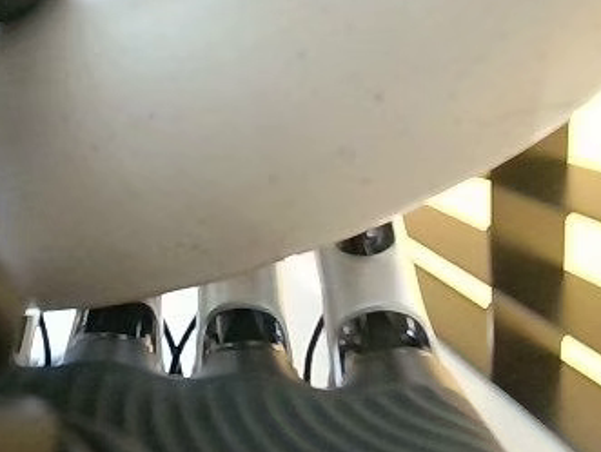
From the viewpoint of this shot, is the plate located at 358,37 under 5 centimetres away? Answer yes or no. no
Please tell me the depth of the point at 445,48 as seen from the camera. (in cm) 8.4
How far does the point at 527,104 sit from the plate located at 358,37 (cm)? 2.6
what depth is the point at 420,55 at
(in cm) 8.3
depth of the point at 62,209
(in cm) 8.2
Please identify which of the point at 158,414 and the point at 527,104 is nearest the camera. point at 158,414
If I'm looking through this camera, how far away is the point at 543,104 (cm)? 8.9
